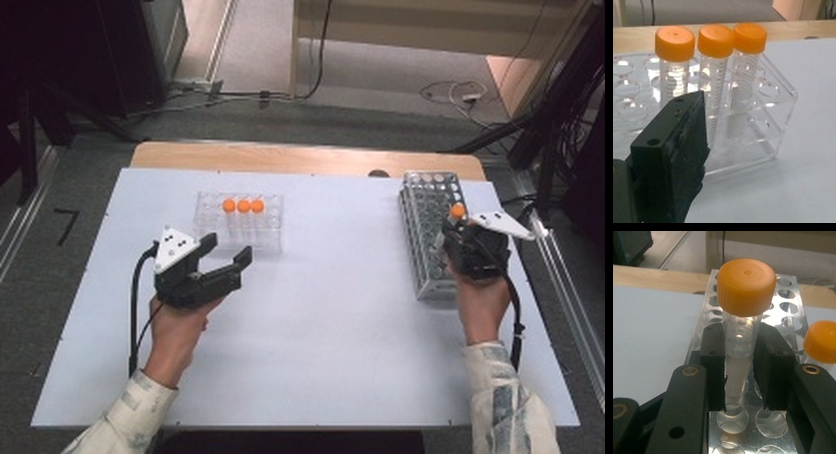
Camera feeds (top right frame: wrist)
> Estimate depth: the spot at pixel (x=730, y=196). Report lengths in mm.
231 millimetres
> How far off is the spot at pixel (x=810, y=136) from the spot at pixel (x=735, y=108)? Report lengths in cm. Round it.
12 centimetres
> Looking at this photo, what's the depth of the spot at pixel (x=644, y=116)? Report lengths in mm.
187 millimetres
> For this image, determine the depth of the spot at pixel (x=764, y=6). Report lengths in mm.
2325 millimetres
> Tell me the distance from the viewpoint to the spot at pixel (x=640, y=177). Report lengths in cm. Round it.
8 centimetres
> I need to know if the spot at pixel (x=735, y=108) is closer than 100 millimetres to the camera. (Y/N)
N
